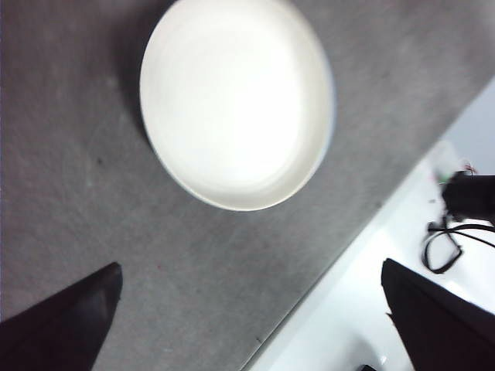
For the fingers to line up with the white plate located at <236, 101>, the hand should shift 1.8 centimetres to the left.
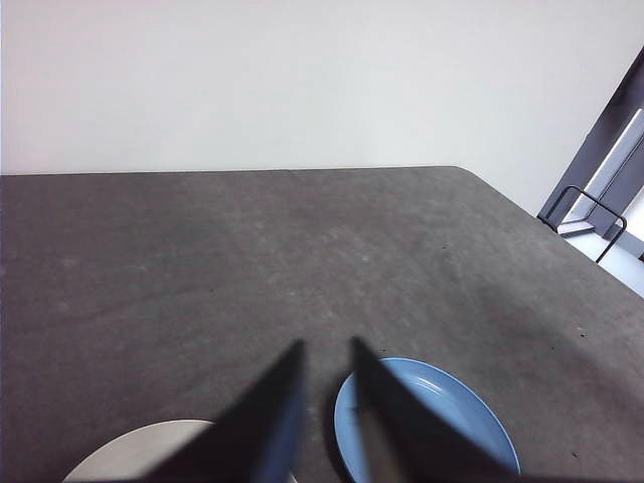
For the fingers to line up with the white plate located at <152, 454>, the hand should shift 15.0 centimetres to the left.
